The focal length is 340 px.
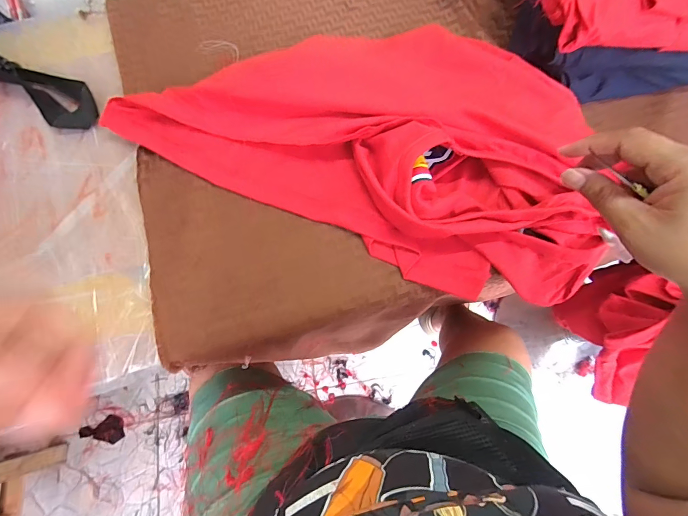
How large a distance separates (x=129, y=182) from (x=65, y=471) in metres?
0.932

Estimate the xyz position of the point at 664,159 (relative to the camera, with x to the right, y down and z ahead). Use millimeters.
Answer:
(191, -59, 204)

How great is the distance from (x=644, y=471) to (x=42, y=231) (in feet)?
2.010

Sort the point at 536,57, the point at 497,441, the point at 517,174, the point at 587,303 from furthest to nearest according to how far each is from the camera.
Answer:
the point at 587,303 > the point at 536,57 > the point at 517,174 > the point at 497,441

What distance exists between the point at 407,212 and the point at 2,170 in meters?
0.470

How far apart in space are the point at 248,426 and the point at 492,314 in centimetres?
84.2

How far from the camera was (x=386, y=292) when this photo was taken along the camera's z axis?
356mm

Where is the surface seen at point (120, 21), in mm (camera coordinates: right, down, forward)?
(-292, -309, 446)

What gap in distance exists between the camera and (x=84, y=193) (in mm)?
390

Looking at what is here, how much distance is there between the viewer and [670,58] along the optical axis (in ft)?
1.399

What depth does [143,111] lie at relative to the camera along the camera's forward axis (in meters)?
0.393

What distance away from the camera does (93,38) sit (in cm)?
44.1

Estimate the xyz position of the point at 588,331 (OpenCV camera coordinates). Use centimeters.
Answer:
(43.5, 13.0, 60.7)

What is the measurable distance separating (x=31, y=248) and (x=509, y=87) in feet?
1.825

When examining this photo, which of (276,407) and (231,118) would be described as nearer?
(231,118)

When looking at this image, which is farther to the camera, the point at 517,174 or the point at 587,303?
the point at 587,303

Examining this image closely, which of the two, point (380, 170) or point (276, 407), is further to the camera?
point (276, 407)

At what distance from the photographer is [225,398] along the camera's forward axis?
0.481 m

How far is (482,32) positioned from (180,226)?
458 millimetres

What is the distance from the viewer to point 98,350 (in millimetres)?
337

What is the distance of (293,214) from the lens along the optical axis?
0.383 m

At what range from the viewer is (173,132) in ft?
1.298

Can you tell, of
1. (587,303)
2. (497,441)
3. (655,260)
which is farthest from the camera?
(587,303)
